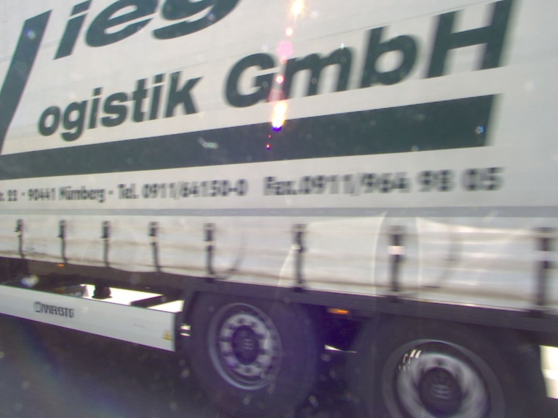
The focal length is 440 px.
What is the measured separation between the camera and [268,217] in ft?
9.29

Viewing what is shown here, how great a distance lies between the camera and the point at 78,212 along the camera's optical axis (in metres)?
3.81

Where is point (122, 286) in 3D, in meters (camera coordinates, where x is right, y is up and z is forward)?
(-1.58, -0.75, 4.32)

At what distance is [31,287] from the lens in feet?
16.4

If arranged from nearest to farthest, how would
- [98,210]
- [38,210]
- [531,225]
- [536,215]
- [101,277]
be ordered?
1. [536,215]
2. [531,225]
3. [98,210]
4. [38,210]
5. [101,277]

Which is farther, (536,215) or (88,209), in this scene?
(88,209)

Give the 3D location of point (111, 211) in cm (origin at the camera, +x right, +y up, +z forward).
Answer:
(-141, -2, 360)

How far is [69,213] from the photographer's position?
390 cm

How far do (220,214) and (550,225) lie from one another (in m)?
1.92

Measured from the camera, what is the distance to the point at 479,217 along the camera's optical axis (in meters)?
2.26

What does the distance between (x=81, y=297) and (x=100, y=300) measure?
57 cm

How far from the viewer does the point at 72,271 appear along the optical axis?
4777 mm

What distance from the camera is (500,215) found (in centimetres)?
221

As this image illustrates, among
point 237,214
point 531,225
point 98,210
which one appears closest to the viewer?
point 531,225

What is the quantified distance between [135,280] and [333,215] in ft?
6.89

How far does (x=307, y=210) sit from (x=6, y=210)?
3.43m

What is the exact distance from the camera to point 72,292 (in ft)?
18.4

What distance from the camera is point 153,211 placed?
3.38 m

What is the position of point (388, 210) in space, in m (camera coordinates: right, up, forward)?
(0.61, -0.01, 2.52)

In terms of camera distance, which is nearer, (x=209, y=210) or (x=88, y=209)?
(x=209, y=210)

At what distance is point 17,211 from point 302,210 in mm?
3219

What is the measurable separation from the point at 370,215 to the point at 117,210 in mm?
2139

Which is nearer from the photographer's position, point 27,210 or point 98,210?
point 98,210
